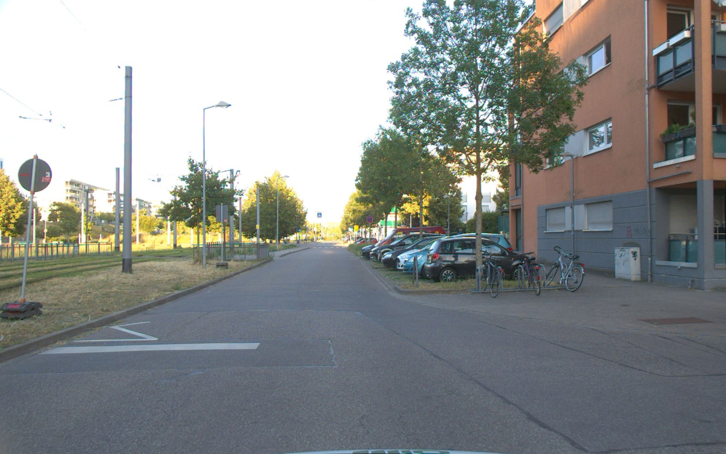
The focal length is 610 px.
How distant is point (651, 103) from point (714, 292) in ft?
20.3

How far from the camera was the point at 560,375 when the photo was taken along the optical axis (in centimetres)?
702

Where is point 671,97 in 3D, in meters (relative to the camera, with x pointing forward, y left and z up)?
(18.83, -9.32, 3.70)

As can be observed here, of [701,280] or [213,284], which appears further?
[213,284]

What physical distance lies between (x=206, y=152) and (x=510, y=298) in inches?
701

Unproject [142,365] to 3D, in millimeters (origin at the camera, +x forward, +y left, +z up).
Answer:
(7438, 2759, -1649)

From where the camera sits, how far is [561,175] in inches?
1045

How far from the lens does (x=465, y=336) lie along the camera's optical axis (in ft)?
32.3

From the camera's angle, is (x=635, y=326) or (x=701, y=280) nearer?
(x=635, y=326)

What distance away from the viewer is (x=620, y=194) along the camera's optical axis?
21048 millimetres

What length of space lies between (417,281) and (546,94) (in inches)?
324

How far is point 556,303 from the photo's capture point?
46.9 feet

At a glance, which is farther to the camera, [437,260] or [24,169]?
[437,260]

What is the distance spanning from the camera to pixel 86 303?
13.9 m

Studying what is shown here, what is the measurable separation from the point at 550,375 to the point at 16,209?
8671cm

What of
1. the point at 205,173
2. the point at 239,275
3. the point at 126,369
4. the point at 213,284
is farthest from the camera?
the point at 205,173

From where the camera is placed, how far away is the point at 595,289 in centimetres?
1679

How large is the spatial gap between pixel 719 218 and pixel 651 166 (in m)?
2.79

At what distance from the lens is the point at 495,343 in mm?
9260

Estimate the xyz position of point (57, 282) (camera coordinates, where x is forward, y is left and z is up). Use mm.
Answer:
(18901, 9654, -1754)

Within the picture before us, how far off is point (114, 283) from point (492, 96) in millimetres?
12613

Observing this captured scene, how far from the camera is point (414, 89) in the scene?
61.6 feet

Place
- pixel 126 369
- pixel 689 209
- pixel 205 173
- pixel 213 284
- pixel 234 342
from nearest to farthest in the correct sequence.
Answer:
pixel 126 369 → pixel 234 342 → pixel 689 209 → pixel 213 284 → pixel 205 173
